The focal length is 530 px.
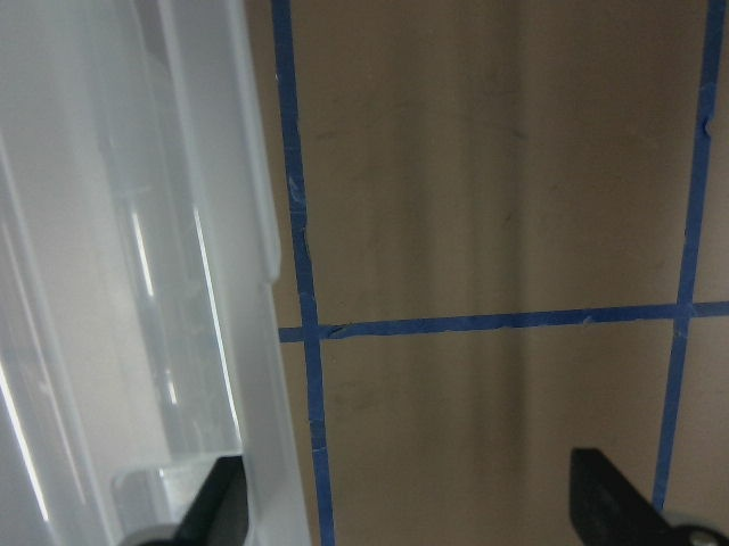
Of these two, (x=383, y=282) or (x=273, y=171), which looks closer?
(x=273, y=171)

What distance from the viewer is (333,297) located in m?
0.329

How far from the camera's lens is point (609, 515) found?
0.122m

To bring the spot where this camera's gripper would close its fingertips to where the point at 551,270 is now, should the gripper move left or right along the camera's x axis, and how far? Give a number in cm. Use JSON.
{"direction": "right", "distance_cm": 10.2}

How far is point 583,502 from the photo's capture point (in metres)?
0.138

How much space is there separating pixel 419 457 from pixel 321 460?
0.067m

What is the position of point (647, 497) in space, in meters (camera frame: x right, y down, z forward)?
(0.199, 0.165, 0.379)

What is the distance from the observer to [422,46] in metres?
0.291

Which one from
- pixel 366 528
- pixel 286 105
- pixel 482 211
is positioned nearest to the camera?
pixel 286 105

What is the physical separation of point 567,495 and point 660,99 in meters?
0.272

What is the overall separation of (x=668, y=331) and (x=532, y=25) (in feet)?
0.693

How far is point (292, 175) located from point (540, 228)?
0.153 m

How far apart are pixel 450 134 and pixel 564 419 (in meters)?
0.207

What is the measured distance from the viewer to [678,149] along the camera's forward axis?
311 millimetres

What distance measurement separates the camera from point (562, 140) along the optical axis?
30.8 centimetres

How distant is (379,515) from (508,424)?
0.113 meters

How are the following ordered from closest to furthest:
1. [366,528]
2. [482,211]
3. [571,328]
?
1. [482,211]
2. [571,328]
3. [366,528]

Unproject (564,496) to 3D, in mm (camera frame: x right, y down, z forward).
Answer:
(138, 163, 377)

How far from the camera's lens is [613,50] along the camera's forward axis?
11.61 inches

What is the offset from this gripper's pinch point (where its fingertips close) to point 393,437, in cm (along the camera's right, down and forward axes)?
(0.4, 5.4, 19.8)

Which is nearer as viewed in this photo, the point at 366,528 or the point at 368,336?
the point at 368,336

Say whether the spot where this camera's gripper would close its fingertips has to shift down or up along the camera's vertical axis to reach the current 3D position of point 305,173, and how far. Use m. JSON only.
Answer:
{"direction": "up", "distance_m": 0.116}

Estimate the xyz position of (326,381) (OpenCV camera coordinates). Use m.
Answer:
(-0.029, 0.074, 0.344)

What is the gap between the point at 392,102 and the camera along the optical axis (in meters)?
0.299

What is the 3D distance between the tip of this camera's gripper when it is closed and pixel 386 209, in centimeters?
18.3

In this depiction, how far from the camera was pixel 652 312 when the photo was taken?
0.339m

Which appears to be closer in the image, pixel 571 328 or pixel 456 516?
pixel 571 328
